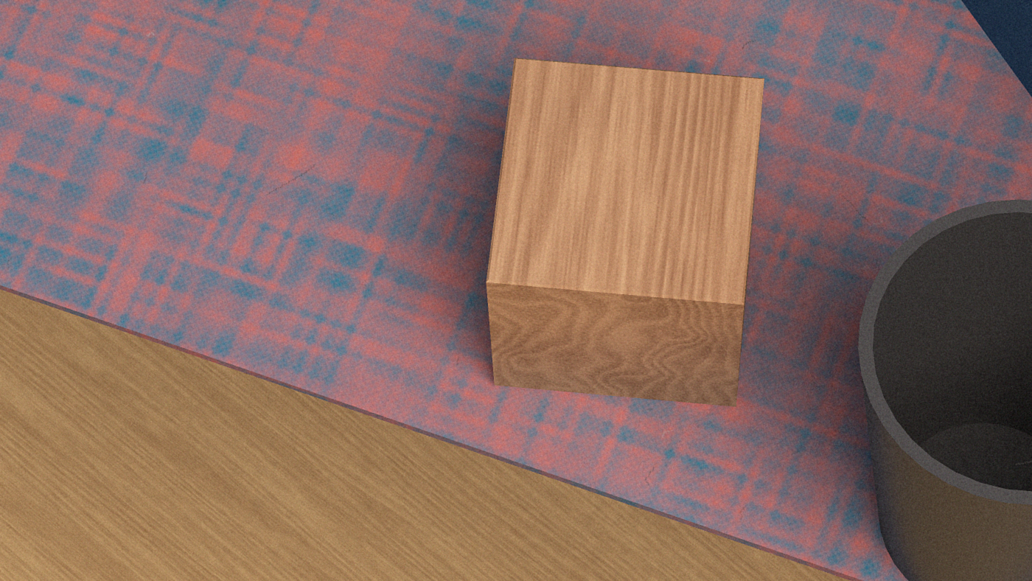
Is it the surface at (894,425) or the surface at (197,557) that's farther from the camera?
surface at (197,557)
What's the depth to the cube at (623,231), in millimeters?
766
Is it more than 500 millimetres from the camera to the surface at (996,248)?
yes
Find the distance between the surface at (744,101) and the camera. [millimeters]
779
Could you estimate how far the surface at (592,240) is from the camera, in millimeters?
765
